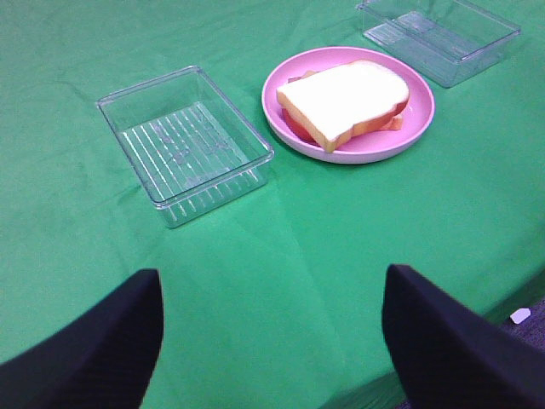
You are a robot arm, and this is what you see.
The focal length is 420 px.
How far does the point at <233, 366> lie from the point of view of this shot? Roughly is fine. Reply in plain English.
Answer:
In this image, the depth of the point at <233, 366> is roughly 35cm.
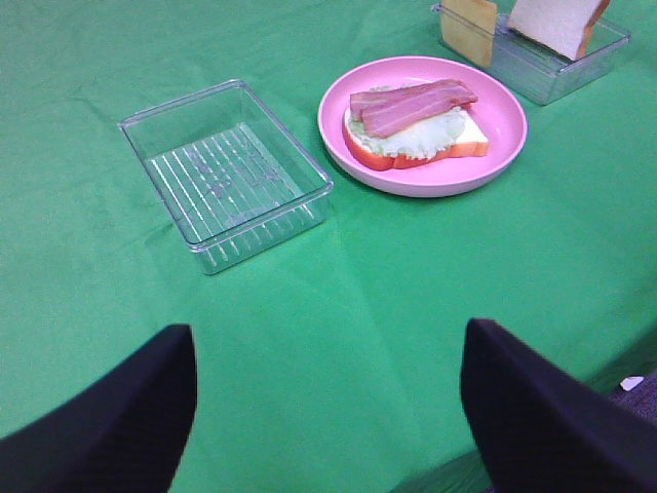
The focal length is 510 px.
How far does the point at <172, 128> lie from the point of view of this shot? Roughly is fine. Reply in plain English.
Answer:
In this image, the depth of the point at <172, 128> is roughly 53cm.
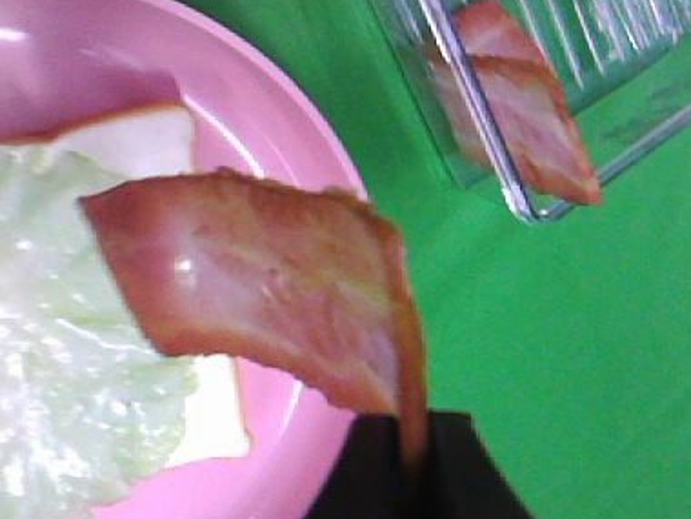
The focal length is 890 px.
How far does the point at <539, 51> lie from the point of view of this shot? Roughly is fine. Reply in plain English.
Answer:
In this image, the depth of the point at <539, 51> is roughly 32cm.
